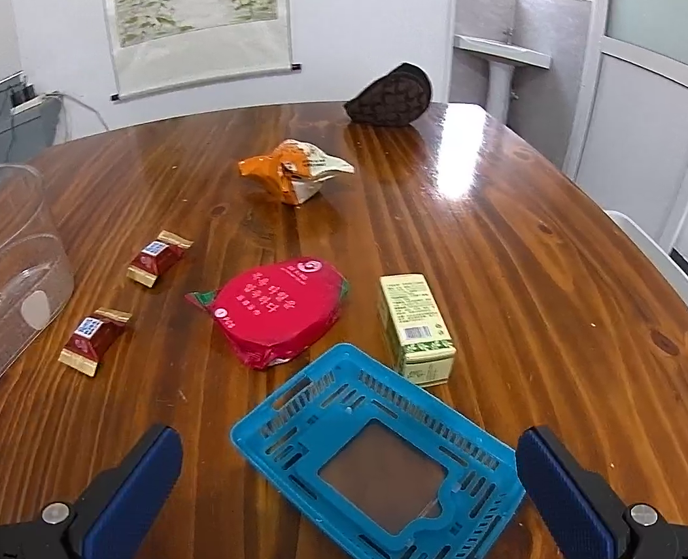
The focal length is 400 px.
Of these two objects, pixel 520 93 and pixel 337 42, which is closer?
pixel 337 42

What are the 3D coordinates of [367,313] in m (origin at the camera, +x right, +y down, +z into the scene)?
(0.017, 0.025, 0.290)

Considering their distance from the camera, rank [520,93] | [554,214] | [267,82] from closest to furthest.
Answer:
[554,214] → [267,82] → [520,93]

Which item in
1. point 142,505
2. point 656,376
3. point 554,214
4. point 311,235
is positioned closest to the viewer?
point 142,505

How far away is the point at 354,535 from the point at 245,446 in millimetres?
70

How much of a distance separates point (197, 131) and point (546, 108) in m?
2.187

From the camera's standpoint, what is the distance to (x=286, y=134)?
1.948 ft

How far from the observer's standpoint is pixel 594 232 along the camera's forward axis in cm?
38.9

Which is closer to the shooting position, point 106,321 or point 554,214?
point 106,321

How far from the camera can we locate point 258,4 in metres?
1.279

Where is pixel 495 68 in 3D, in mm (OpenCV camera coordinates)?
(966, -1385, 2219)

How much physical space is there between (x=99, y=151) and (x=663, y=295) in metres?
0.866

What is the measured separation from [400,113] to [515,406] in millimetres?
499

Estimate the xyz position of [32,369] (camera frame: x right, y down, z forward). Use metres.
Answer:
(-0.246, 0.066, 0.241)

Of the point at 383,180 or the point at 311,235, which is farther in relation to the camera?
the point at 383,180

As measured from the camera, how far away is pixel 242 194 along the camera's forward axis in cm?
43.8

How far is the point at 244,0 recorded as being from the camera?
4.116 ft

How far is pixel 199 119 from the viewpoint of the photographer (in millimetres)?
700

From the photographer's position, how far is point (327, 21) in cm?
136.7

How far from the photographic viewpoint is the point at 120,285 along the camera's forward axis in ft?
1.043

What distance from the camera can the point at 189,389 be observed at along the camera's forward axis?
0.236 m

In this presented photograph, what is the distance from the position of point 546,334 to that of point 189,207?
372 millimetres

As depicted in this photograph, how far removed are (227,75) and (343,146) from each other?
1.200m
